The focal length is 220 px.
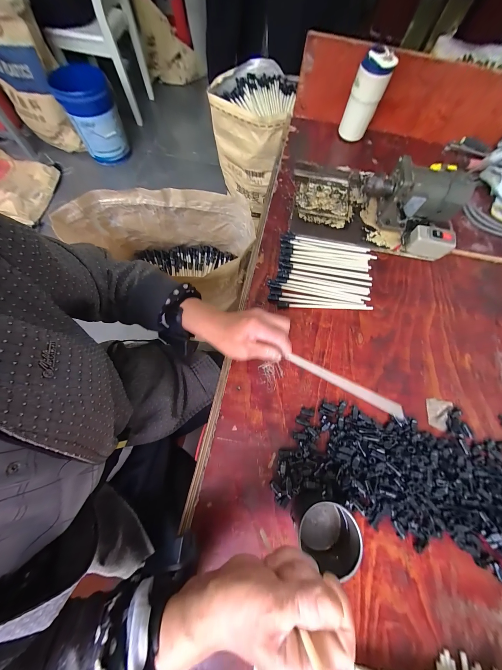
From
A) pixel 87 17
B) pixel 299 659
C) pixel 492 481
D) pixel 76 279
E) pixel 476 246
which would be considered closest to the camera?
pixel 299 659

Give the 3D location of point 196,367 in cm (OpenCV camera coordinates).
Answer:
(-12.5, 7.5, 50.1)

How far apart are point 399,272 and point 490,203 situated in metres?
0.36

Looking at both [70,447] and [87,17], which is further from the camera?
[87,17]

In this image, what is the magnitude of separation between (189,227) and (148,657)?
771 mm

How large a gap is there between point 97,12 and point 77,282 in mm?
2007

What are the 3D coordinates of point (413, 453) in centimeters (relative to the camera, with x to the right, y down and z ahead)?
(25.7, 18.7, 34.6)

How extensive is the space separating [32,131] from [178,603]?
94.40 inches

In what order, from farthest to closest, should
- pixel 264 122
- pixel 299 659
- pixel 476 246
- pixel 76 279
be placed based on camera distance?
1. pixel 264 122
2. pixel 476 246
3. pixel 76 279
4. pixel 299 659

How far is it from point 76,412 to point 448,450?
527 millimetres

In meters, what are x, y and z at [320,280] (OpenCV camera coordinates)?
(0.153, -0.120, 0.480)

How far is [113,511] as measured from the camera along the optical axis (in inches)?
13.60

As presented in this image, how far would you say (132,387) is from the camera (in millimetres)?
380

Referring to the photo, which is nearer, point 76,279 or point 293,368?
point 76,279

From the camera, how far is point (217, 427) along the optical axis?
1.204 feet

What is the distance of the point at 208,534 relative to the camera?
1.002 ft

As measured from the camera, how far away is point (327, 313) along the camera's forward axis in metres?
0.46

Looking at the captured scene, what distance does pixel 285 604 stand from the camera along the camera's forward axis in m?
0.17

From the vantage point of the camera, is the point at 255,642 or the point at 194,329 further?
the point at 194,329

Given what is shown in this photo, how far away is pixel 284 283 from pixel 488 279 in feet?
1.55

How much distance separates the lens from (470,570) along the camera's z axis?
1.033 feet

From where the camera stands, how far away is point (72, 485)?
27.2cm

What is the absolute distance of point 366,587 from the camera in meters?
0.30
